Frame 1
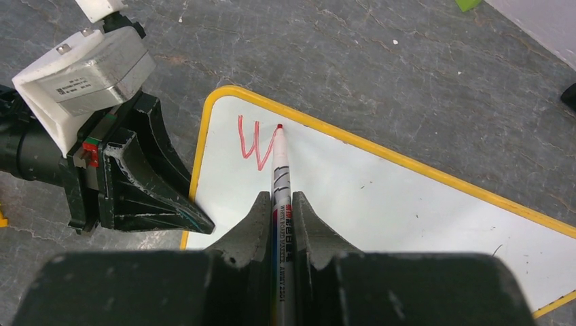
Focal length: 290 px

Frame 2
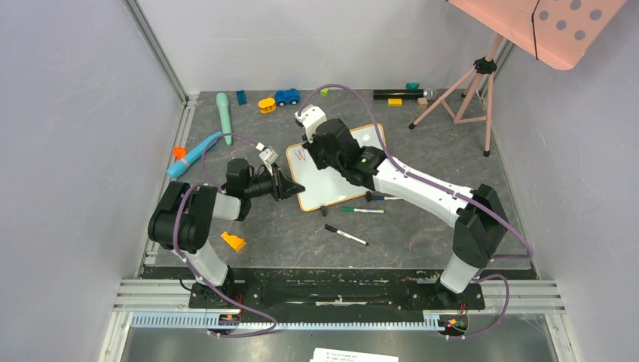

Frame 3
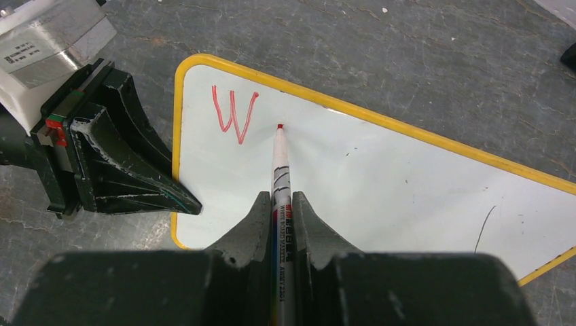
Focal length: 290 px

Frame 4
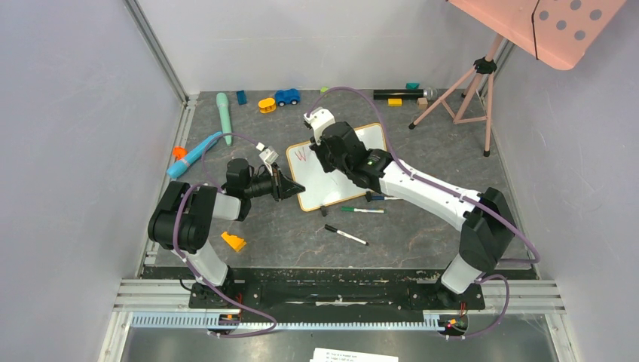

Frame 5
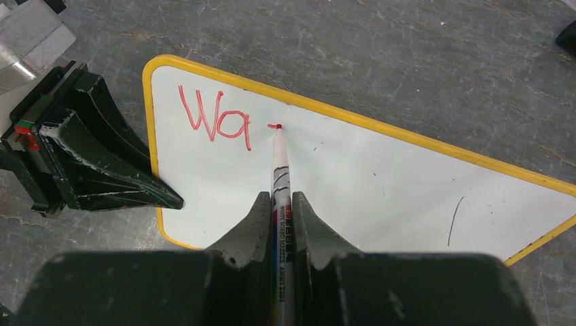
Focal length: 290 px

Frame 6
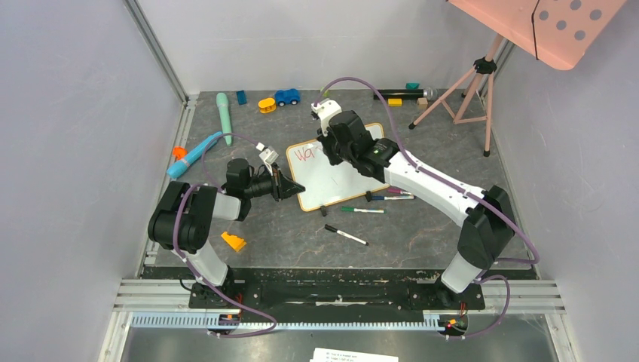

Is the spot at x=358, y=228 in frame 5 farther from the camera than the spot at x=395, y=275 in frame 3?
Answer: Yes
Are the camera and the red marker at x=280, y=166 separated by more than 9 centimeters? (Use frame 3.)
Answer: Yes
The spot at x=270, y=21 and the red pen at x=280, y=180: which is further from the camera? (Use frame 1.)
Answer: The spot at x=270, y=21
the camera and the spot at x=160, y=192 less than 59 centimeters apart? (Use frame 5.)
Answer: Yes
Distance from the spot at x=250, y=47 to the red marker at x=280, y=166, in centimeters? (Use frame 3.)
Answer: ~26.3 centimeters
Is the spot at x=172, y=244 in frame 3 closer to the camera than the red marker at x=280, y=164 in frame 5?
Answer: No
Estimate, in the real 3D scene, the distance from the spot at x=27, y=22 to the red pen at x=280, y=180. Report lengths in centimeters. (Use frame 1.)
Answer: ~42.3 centimeters
